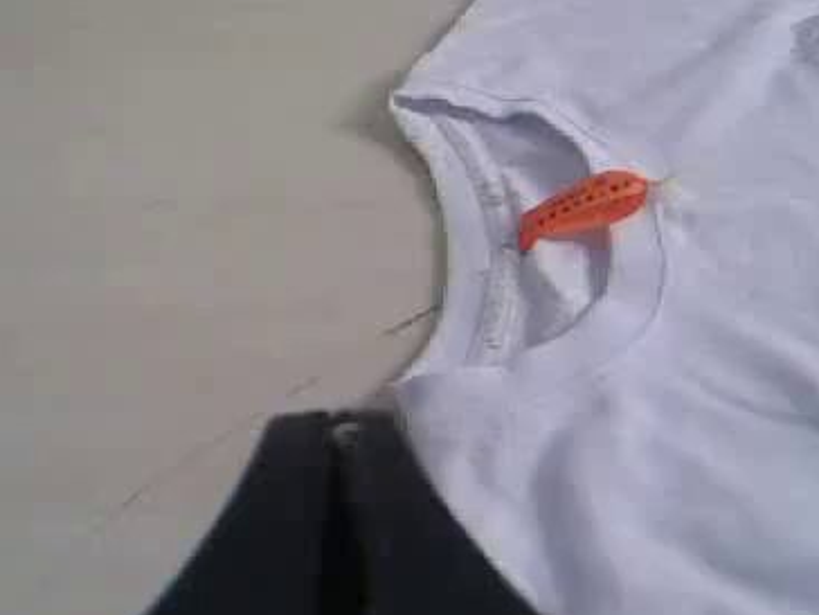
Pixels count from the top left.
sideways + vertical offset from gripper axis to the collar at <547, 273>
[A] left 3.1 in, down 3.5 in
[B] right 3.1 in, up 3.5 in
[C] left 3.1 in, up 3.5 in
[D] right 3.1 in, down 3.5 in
D

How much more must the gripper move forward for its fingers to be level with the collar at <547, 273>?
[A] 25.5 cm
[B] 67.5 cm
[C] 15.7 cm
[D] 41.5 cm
A

